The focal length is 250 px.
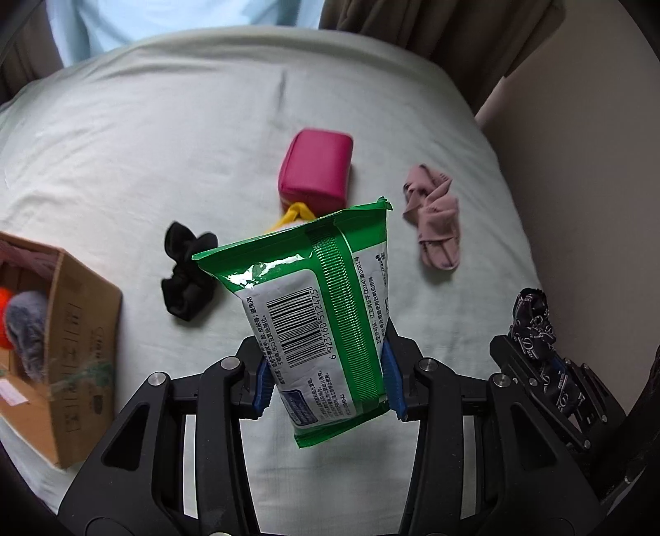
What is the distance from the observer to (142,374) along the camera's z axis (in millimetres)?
153

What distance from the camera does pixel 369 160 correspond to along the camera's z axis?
303mm

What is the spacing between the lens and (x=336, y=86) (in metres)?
0.363

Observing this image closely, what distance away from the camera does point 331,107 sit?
335mm

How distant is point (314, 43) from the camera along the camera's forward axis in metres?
0.382

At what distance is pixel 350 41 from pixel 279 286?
0.588m

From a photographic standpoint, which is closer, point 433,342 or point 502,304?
point 433,342

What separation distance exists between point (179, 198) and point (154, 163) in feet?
0.243

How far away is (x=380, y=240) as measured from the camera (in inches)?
3.54

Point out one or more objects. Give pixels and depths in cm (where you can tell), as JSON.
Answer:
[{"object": "magenta pouch", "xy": [316, 169], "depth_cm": 23.3}, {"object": "pink cloth", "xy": [435, 214], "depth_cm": 24.1}, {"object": "pale green bed", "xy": [165, 135], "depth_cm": 25.5}, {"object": "open cardboard box", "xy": [78, 342]}, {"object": "black scrunchie", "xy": [187, 269], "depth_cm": 17.9}]

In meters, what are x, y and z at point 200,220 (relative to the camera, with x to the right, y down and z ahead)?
(-0.127, -0.034, 0.224)

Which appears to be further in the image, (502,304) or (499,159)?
(499,159)

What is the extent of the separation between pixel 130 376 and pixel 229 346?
0.335 ft

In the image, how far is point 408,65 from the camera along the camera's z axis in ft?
1.428

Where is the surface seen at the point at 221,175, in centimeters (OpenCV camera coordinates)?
(-11.8, -8.7, 24.9)

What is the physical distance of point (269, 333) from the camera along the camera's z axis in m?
0.079

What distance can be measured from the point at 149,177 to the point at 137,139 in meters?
0.089

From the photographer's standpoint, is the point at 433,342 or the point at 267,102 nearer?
the point at 433,342
